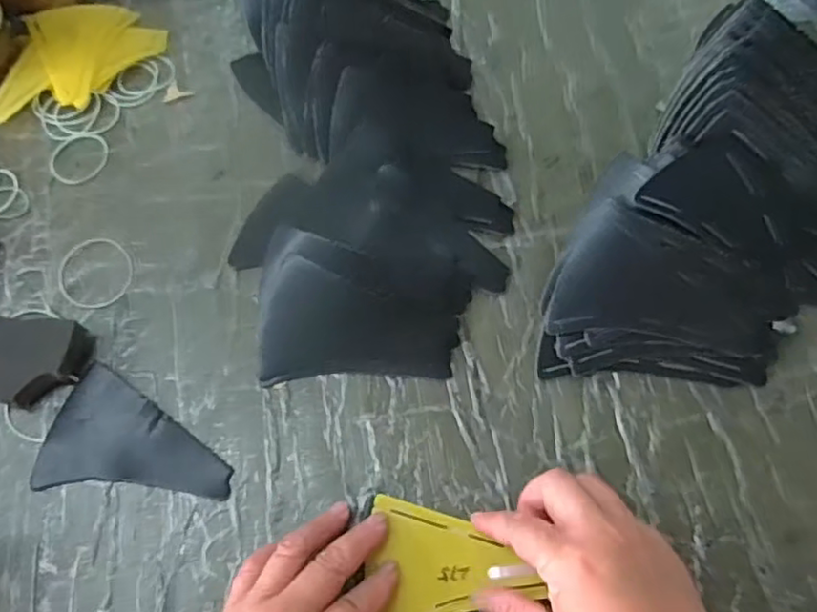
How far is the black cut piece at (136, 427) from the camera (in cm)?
40.8
